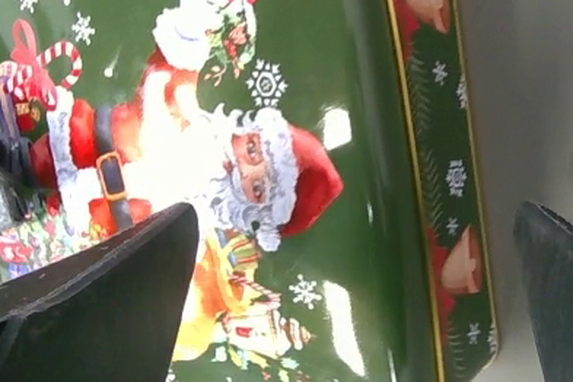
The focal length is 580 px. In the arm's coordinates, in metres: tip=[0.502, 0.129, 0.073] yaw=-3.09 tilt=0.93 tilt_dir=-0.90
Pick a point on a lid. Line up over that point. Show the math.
Lid: pixel (172, 35)
Spot straight below the gripper: (352, 216)
Error right in the image ≈ -0.048 m
Error up in the image ≈ 0.046 m
Image right, in the arm's axes = (cos(yaw), sin(yaw)) = (cos(-3.09), sin(-3.09)) = (-0.999, -0.052)
Image up, in the arm's axes = (-sin(yaw), cos(yaw)) = (0.052, -0.999)
Move = error right × image right + error up × image up = -0.048 × (-0.999, -0.052) + 0.046 × (0.052, -0.999) = (0.050, -0.043) m
Target = tip + move = (0.502, 0.129) + (0.050, -0.043) = (0.552, 0.086) m
Distance to move = √(0.050² + (-0.043)²) = 0.066 m
Lined up already (within 0.02 m)? 0.066 ≥ 0.02, so no
